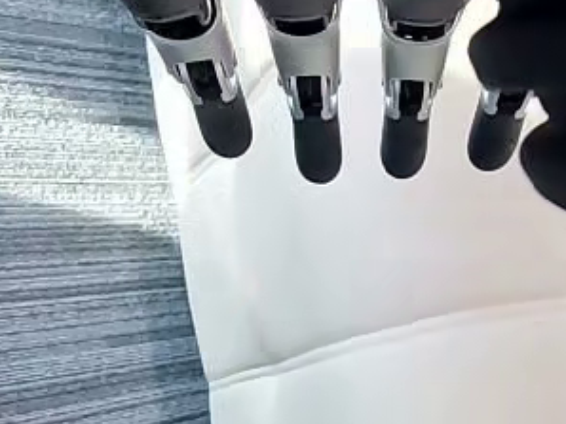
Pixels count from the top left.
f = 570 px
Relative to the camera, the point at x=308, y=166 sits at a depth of 7.2 in.
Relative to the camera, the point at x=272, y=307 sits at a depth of 16.5 in.
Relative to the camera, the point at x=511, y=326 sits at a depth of 11.5 in.
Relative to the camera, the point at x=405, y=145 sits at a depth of 6.7 in.
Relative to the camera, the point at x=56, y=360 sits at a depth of 23.2 in.
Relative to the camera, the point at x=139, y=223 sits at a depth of 25.6 in.
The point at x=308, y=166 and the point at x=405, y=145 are 1.2 in apart.
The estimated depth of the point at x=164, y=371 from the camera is 24.3 in.
